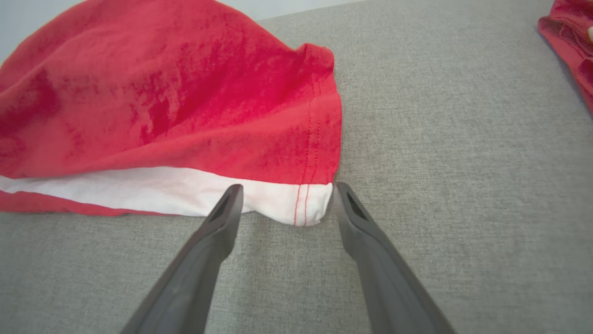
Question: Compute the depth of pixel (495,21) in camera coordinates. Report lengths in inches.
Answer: 7.5 in

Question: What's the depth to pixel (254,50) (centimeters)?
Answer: 15.2 cm

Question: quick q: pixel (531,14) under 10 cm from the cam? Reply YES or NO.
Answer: NO

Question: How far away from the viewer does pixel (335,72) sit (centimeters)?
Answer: 18.9 cm

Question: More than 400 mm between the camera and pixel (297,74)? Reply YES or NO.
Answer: NO

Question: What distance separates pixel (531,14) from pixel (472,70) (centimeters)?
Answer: 11.7 cm

